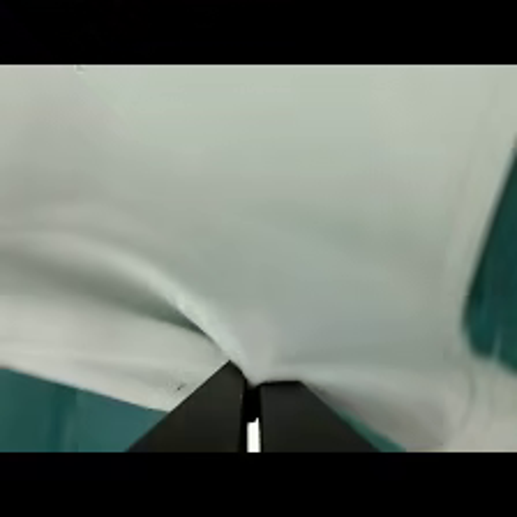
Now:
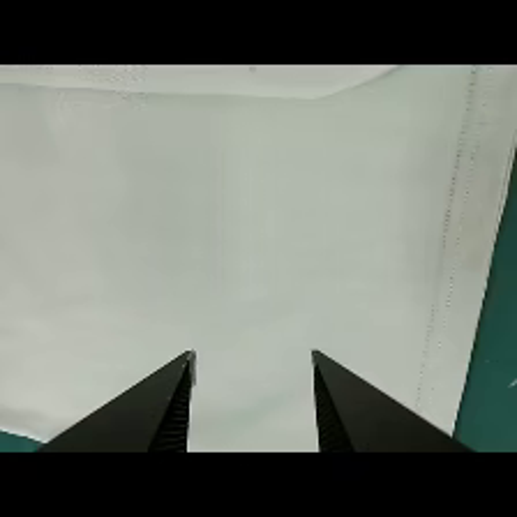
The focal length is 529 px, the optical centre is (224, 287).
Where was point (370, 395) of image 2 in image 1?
on the gripper
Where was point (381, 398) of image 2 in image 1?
on the gripper
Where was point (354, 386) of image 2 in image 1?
on the gripper
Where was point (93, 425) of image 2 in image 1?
on the gripper
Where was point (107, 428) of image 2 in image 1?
on the gripper
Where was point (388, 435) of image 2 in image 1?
on the gripper
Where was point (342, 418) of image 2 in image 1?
on the gripper
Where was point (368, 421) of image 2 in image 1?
on the gripper
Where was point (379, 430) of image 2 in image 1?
on the gripper
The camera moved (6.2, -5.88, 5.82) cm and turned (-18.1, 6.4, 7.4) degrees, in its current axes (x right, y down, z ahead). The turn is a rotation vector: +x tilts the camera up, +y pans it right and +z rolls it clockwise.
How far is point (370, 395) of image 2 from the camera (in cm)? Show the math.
Same point in image 1: it moves with the camera, so can't triangulate
Depth ≈ 13.0 cm
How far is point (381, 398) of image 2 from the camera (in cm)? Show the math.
Same point in image 1: it moves with the camera, so can't triangulate
Depth ≈ 12.8 cm
